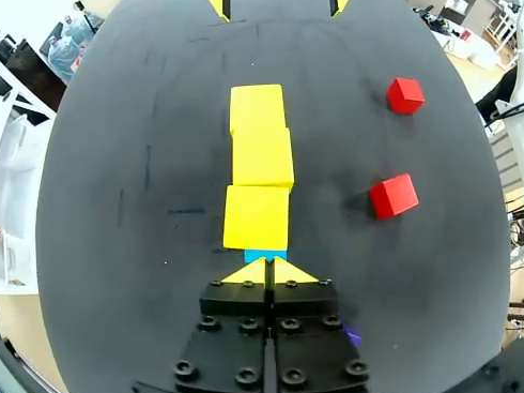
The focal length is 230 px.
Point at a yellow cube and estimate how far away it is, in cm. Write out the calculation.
Location: (255, 225)
Endpoints: (225, 216), (288, 219)
Apparent span = sqrt((288 - 225)**2 + (219 - 216)**2) = 63 px
Physical span ~ 3.0 cm
Distance = focal length * physical span / apparent span = 230 * 3.0 / 63 = 11.0 cm
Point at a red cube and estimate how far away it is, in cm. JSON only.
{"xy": [393, 196], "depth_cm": 16.7}
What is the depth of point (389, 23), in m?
0.288
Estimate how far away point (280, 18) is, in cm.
28.0
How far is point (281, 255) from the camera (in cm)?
15.8
